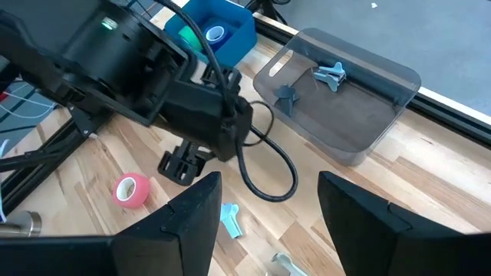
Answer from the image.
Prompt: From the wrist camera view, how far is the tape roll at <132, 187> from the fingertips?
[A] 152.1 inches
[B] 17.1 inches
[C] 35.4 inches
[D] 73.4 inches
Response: B

